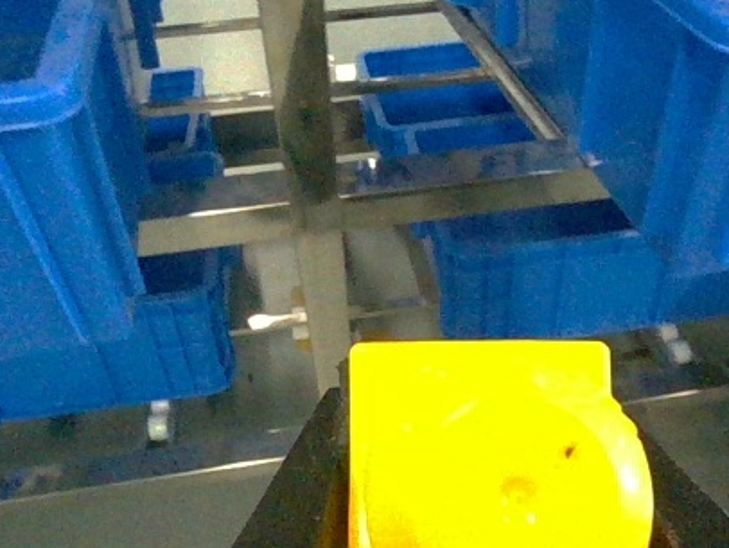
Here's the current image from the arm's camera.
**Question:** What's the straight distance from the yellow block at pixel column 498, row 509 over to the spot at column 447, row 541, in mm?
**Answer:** 6 mm

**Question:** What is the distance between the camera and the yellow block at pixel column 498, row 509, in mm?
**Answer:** 68 mm

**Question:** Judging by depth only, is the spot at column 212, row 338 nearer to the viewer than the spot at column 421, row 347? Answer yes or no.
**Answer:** no

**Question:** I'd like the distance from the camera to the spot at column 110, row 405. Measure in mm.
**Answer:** 898 mm

